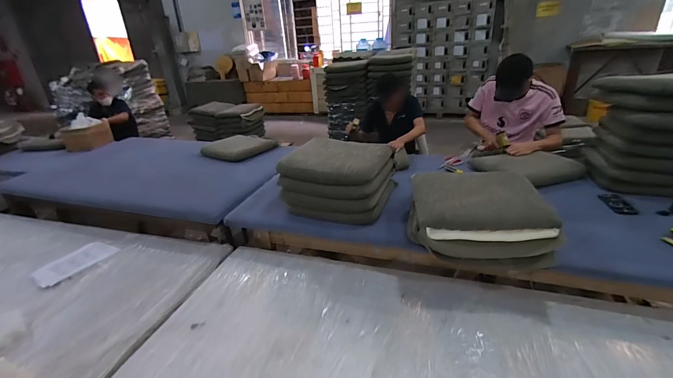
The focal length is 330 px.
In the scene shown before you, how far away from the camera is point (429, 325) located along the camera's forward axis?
1.081 m

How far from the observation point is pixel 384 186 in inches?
58.71

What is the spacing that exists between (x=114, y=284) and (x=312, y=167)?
94.0cm

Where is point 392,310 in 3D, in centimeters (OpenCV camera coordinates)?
(19.4, 42.3, 115.6)

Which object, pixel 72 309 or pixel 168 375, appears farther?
pixel 72 309

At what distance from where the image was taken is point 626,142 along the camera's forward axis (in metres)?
1.576

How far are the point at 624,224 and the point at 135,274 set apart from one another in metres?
2.050

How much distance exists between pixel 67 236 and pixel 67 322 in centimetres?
76.5

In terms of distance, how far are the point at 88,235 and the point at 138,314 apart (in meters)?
0.805

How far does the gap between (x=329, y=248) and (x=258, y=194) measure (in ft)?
1.432

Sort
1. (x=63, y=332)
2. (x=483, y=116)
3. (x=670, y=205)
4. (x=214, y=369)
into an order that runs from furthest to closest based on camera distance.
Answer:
(x=483, y=116)
(x=670, y=205)
(x=63, y=332)
(x=214, y=369)

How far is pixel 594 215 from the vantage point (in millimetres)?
1412

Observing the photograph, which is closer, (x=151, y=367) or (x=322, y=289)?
(x=151, y=367)

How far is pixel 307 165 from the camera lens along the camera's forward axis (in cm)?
138.1

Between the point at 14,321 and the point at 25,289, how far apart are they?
0.683 ft

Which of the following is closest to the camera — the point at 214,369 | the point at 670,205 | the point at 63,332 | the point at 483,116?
the point at 214,369

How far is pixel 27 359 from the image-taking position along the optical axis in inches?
41.26

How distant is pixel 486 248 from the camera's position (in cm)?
108.5

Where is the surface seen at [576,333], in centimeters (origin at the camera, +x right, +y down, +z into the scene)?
(73.3, 44.2, 101.9)

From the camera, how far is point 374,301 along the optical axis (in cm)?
119.8

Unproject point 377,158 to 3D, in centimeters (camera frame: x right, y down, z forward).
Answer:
(17.8, -13.4, 145.0)

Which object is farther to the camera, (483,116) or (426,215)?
(483,116)

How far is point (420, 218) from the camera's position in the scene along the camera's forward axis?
1.123 m
